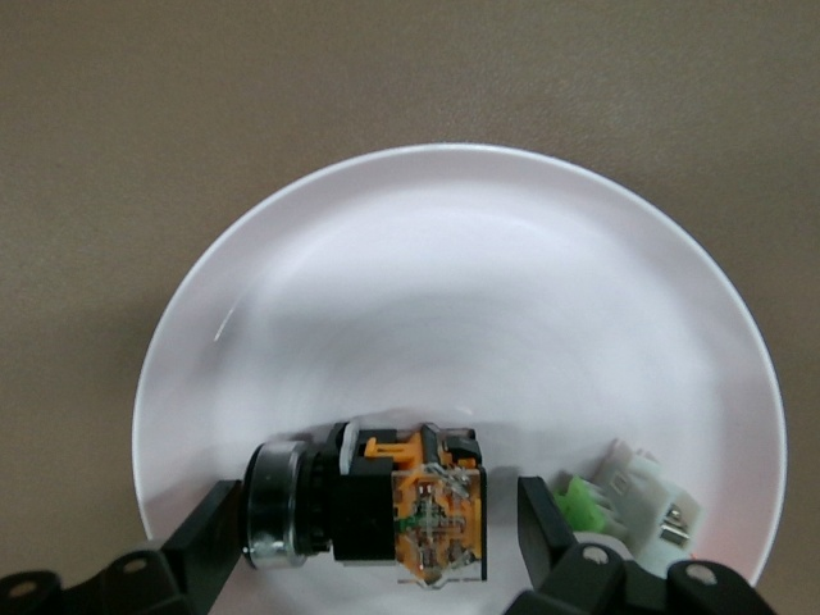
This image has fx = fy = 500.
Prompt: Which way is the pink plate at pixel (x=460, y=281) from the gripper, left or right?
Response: Right.

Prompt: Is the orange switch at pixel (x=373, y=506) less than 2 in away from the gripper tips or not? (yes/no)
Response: Yes.

